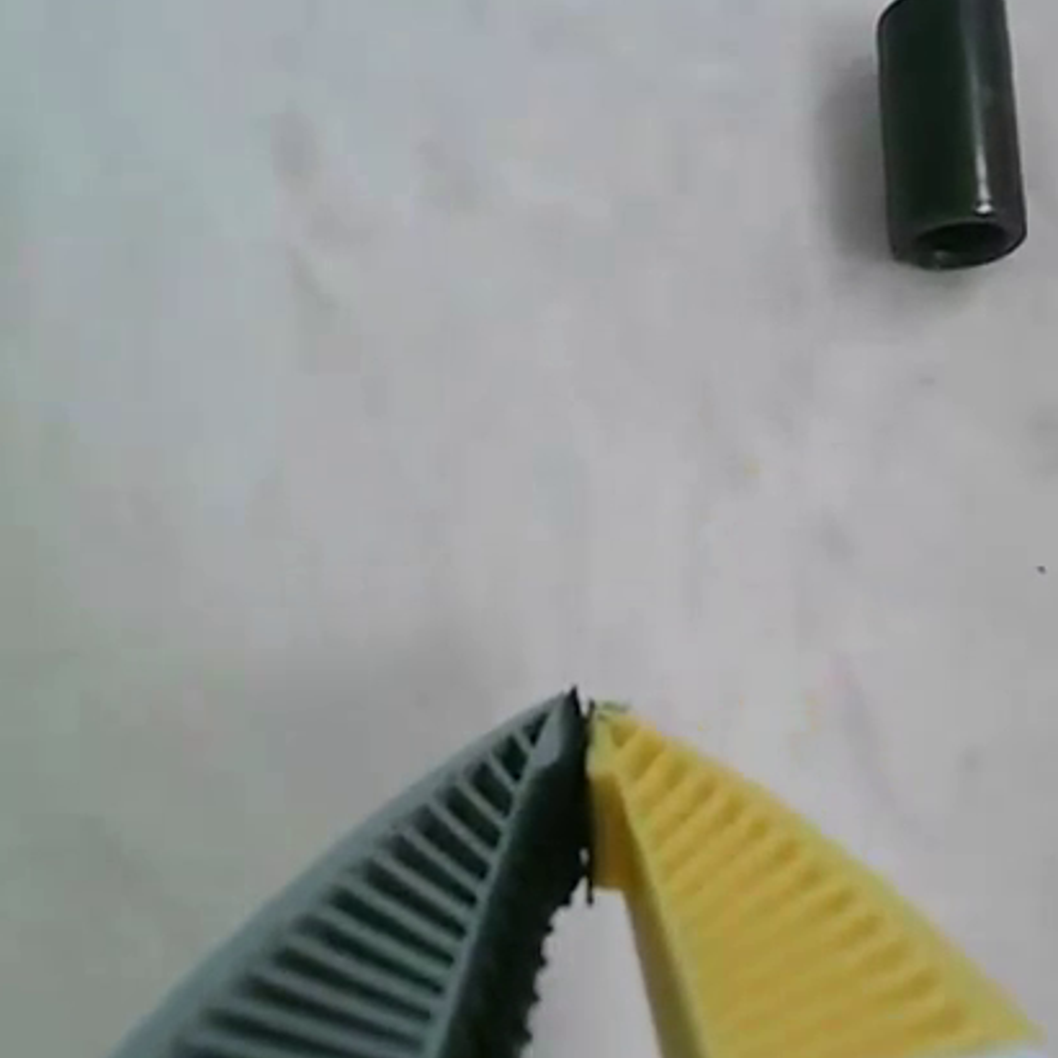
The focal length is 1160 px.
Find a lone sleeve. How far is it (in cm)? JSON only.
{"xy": [953, 119], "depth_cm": 16.3}
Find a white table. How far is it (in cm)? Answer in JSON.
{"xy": [222, 294], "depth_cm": 17.3}
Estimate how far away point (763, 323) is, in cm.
16.8
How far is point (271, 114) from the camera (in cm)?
17.7
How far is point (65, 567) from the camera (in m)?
0.17
